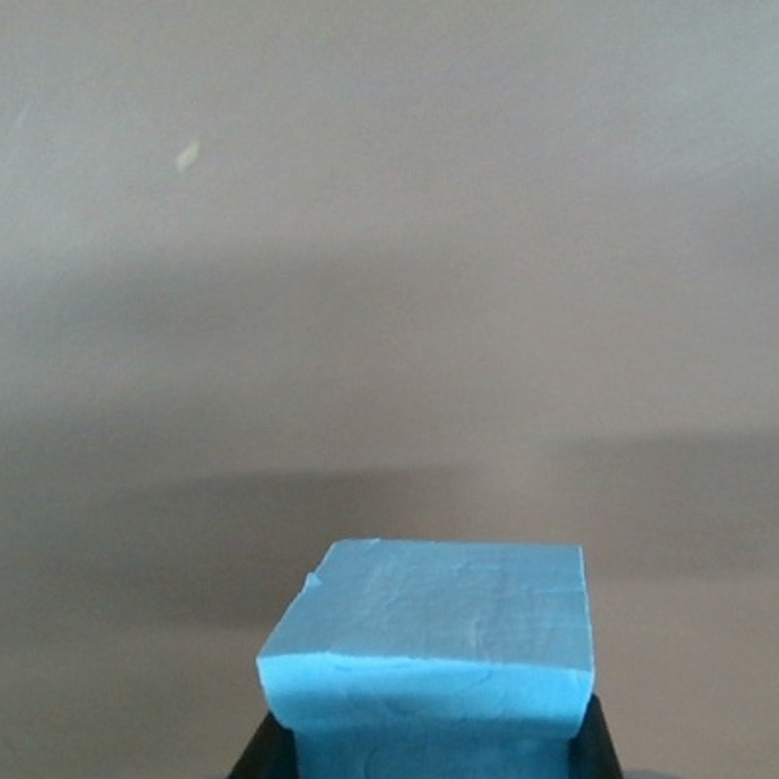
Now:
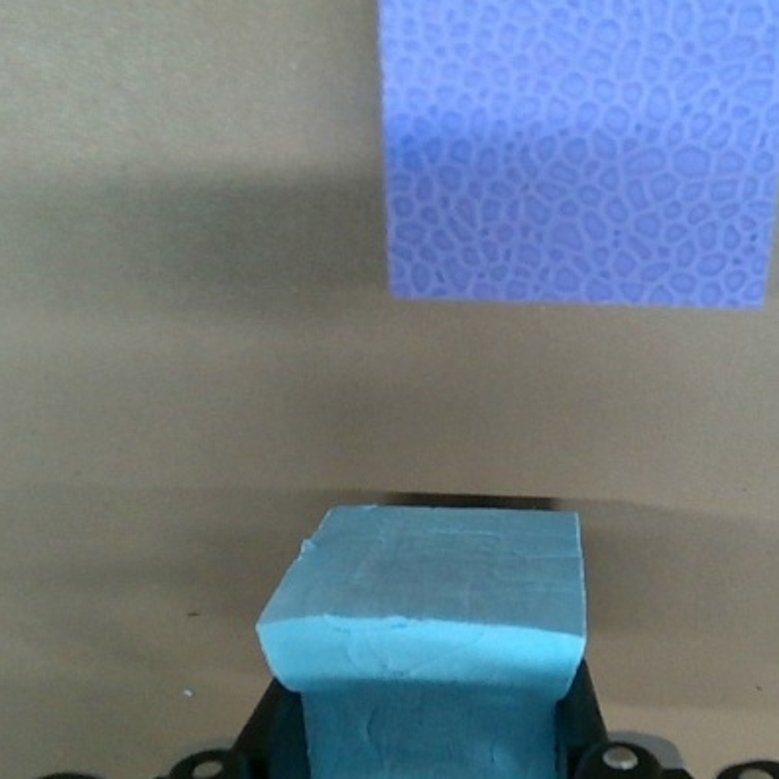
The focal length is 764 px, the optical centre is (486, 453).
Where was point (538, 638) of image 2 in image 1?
moved
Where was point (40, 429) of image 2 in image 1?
[749, 452]
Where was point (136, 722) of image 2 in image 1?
[775, 663]
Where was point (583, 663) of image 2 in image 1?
moved
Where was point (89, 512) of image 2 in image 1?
[774, 508]
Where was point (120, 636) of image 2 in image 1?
[777, 598]
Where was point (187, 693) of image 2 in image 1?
out of view
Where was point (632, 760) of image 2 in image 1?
on the gripper
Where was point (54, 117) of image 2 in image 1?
out of view
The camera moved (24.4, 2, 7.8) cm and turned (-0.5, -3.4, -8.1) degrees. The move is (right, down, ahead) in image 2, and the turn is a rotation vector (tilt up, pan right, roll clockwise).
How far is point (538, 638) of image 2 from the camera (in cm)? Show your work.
In image 1: it moved, so can't triangulate
Depth by eye ≈ 15.1 cm
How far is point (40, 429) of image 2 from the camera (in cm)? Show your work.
In image 1: (749, 452)
Lens distortion: small
Corrected for the turn = (749, 452) rotated by (0.5, 3.4, 8.1) degrees = (799, 486)
Shift in x = 799 - 40 = 759 px
Pixels from centre = 799 - 486 = 313 px
Depth = (focal length × move right - pixels from centre × move ahead) / shift = (764 × 24.4 - 313 × 7.8) / 759 = (18641.6 - 2441.4) / 759 = 16200.2 / 759 = 21.3 cm
